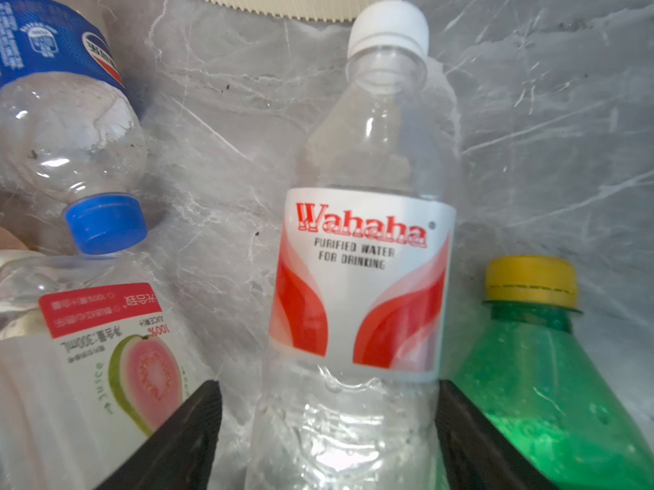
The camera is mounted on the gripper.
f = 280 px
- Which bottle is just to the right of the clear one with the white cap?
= The green bottle with a yellow cap is to its right.
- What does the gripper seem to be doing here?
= It seems to be reaching to pick up a bottle.
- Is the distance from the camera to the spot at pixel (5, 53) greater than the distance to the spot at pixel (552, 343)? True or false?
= true
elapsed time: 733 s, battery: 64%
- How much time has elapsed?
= 733 seconds have elapsed.
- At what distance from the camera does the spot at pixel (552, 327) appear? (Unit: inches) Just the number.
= 3.9
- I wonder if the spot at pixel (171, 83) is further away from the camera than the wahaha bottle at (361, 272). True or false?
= true
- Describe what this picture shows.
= Several plastic drink bottles lie on a grey marble-patterned surface, with two dark gripper fingers at the bottom edge.
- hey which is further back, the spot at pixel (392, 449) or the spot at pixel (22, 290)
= spot at pixel (22, 290)
